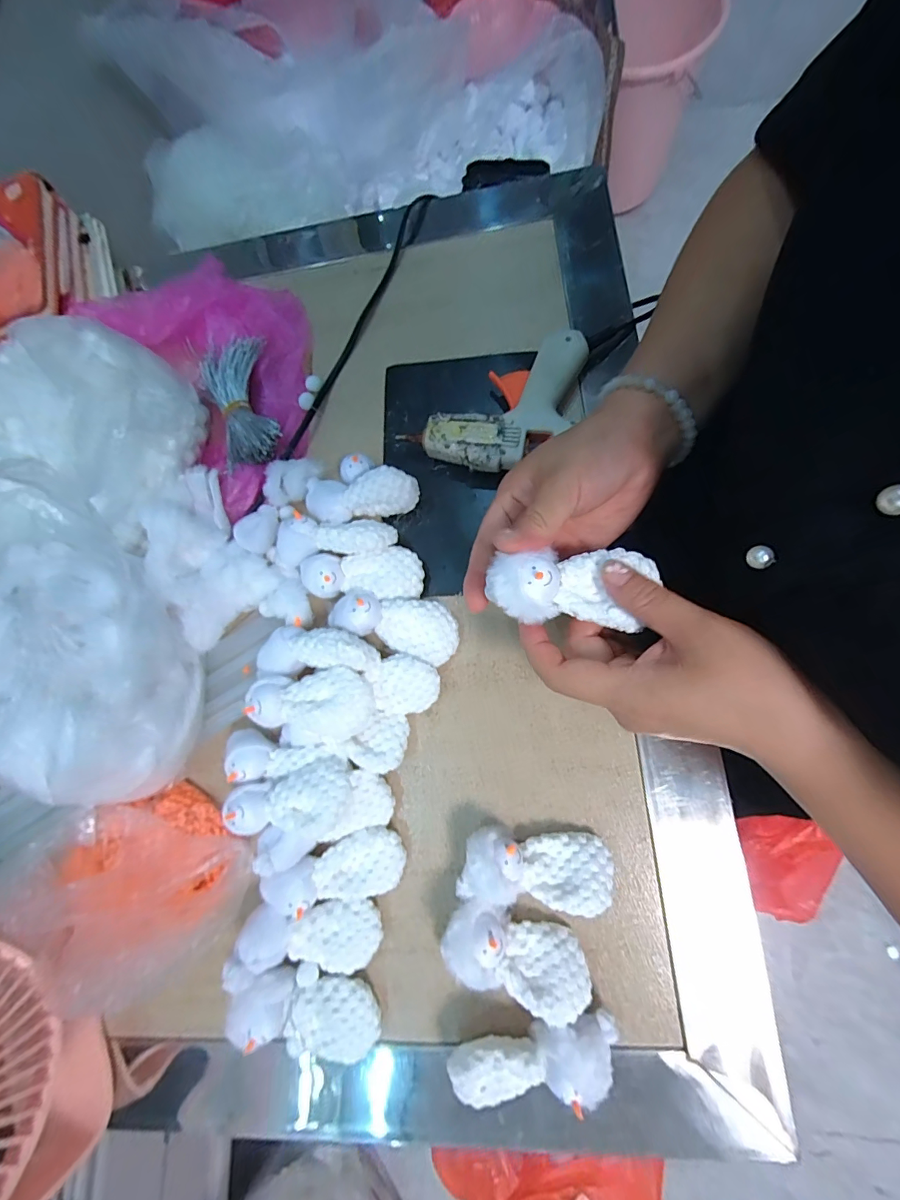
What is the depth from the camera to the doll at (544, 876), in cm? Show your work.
Opposite edges: (464, 860), (615, 876)
Physical size across the line of sight ≈ 8.8 cm
Apparent size = sqrt((615 - 464)^2 + (876 - 860)^2) = 152 px
Focal length ≈ 440 px
Distance = focal length * physical size / apparent size = 440 * 8.8 / 152 = 25.5 cm
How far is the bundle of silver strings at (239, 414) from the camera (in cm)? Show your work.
Opposite edges: (234, 339), (262, 465)
Physical size across the line of sight ≈ 10.2 cm
Apparent size = sqrt((262 - 234)^2 + (465 - 339)^2) = 129 px
Distance = focal length * physical size / apparent size = 440 * 10.2 / 129 = 34.8 cm
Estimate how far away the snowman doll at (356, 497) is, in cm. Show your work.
Opposite edges: (306, 508), (418, 485)
Physical size across the line of sight ≈ 8.3 cm
Apparent size = sqrt((418 - 306)^2 + (508 - 485)^2) = 114 px
Distance = focal length * physical size / apparent size = 440 * 8.3 / 114 = 32.0 cm
